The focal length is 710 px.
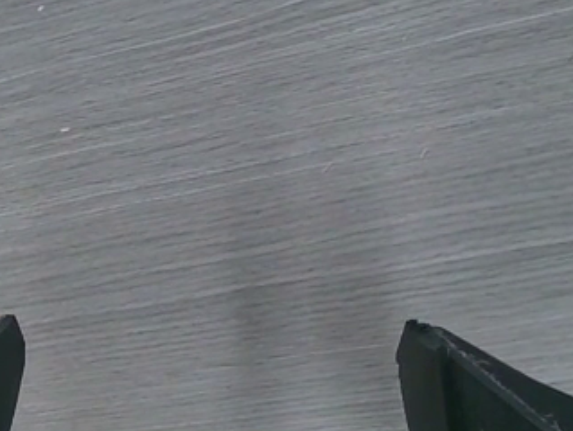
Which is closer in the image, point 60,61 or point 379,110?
point 379,110

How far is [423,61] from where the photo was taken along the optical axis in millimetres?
298

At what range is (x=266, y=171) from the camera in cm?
30.2

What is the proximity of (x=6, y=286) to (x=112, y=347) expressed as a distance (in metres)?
0.061

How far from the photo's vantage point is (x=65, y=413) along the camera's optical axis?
11.77 inches

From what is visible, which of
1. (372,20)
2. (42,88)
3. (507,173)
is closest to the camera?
(507,173)

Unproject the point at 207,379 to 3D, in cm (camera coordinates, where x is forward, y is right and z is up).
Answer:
(29.0, -3.3, -6.9)

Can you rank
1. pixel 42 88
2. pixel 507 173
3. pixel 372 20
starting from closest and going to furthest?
pixel 507 173
pixel 372 20
pixel 42 88

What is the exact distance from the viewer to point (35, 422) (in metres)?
0.301

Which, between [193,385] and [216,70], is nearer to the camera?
[193,385]

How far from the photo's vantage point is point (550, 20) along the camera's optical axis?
0.291 metres

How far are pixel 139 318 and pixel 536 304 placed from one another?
16.1 cm

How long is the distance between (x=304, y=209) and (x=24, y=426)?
0.158 meters

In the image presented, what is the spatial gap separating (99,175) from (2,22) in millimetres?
97

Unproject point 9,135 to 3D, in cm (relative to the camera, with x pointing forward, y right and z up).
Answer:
(32.8, -13.2, 3.8)

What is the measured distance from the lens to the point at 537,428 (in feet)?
0.299

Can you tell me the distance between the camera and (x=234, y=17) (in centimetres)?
31.7

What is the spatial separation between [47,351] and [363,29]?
0.197 metres

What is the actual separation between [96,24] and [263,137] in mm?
101

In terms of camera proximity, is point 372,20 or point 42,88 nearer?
point 372,20

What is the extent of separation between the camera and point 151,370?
29.5cm

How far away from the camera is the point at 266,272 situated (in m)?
0.294

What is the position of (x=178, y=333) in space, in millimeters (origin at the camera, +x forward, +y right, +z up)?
(296, -46, -50)
